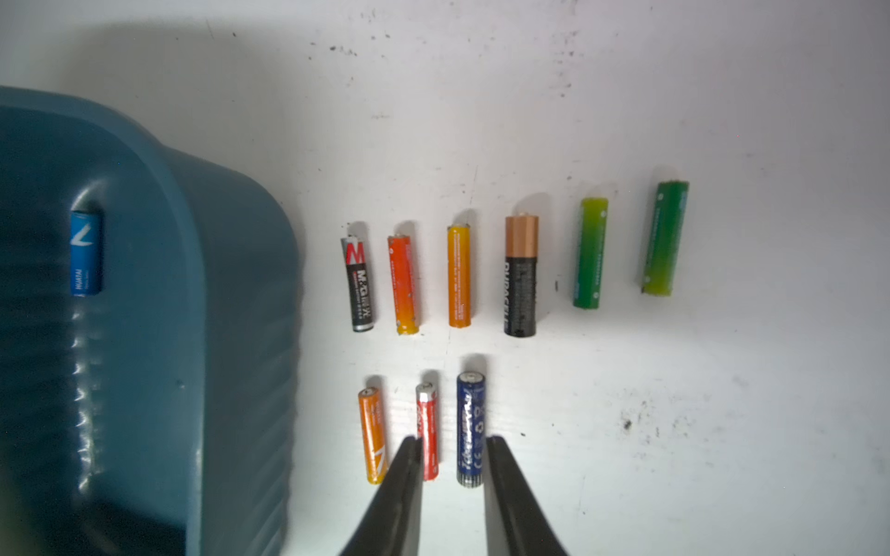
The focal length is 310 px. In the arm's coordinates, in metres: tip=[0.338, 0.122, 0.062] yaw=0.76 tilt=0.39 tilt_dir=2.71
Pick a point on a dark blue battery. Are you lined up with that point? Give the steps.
Dark blue battery: pixel (471, 381)
Where the gripper would land: (461, 386)
Offset right in the picture ≈ 0.004 m
Offset up in the picture ≈ 0.003 m
Picture right, in the arm's axes = (cos(yaw), sin(yaw)) = (cos(0.76), sin(0.76)) = (0.725, 0.689)
Picture up, in the arm's axes = (-sin(yaw), cos(yaw)) = (-0.689, 0.725)
Move = offset right × picture right + offset up × picture up = 0.004 × (0.725, 0.689) + 0.003 × (-0.689, 0.725) = (0.001, 0.005) m
Target = tip + move = (0.338, 0.122) + (0.001, 0.005) = (0.339, 0.127) m
Length of the move = √(0.001² + 0.005²) = 0.005 m
Lined up (within 0.02 m)? 0.005 < 0.02, so yes
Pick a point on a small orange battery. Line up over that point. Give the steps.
Small orange battery: pixel (400, 242)
Where the gripper would land: (461, 386)
Offset right in the picture ≈ -0.028 m
Offset up in the picture ≈ 0.061 m
Picture right, in the arm's axes = (cos(yaw), sin(yaw)) = (cos(0.76), sin(0.76)) = (0.725, 0.689)
Picture up, in the arm's axes = (-sin(yaw), cos(yaw)) = (-0.689, 0.725)
Move = offset right × picture right + offset up × picture up = -0.028 × (0.725, 0.689) + 0.061 × (-0.689, 0.725) = (-0.062, 0.025) m
Target = tip + move = (0.338, 0.122) + (-0.062, 0.025) = (0.276, 0.147) m
Length of the move = √((-0.062)² + 0.025²) = 0.067 m
Lined up already (within 0.02 m)? 0.067 ≥ 0.02, so no
